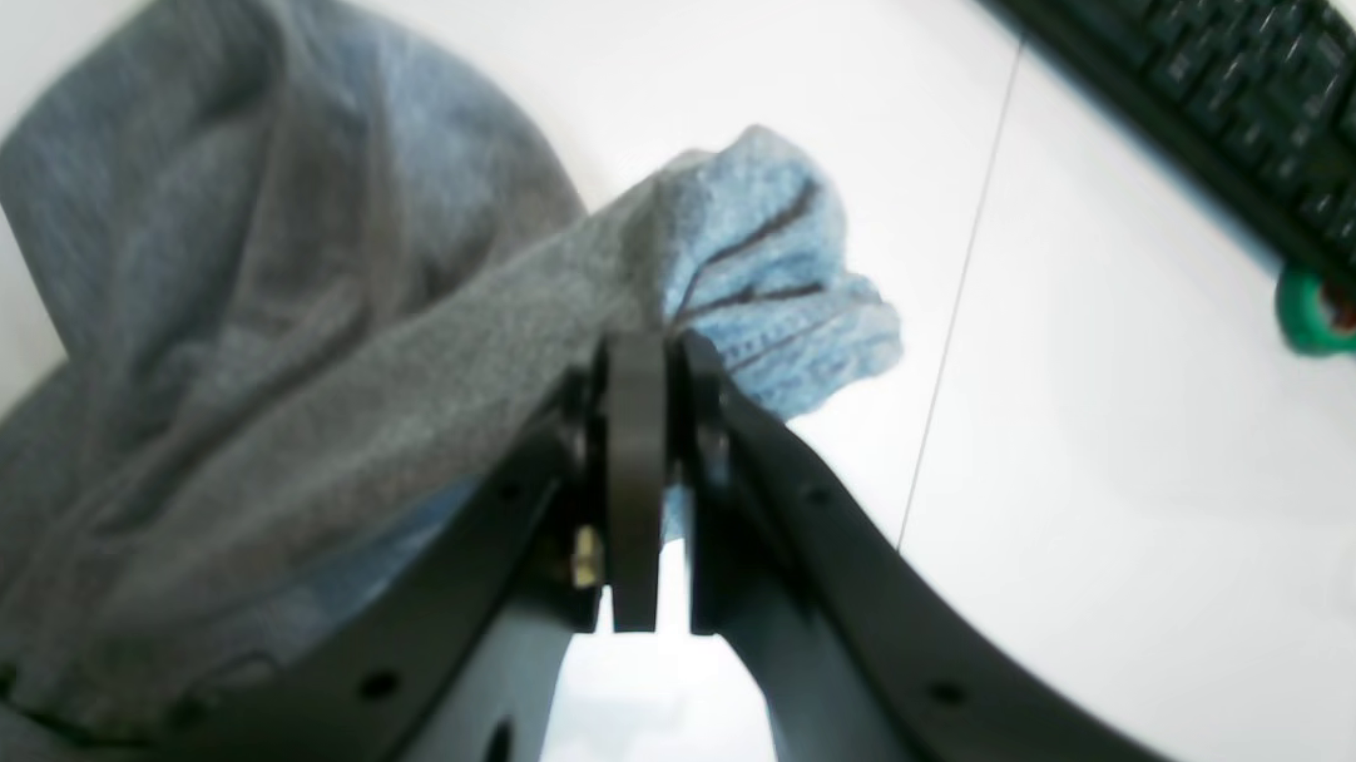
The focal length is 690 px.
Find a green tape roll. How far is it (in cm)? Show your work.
Position in the image: (1311, 313)
Edges: (1279, 276), (1347, 354)
Apparent span = √((1347 − 1279)² + (354 − 276)²) = 103 px
True span ≈ 5.0 cm
Distance = focal length × true span / apparent span = 690 × 5.0 / 103 = 33.5 cm
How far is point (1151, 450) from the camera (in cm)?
33.3
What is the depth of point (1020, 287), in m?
0.324
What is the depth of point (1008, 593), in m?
0.316
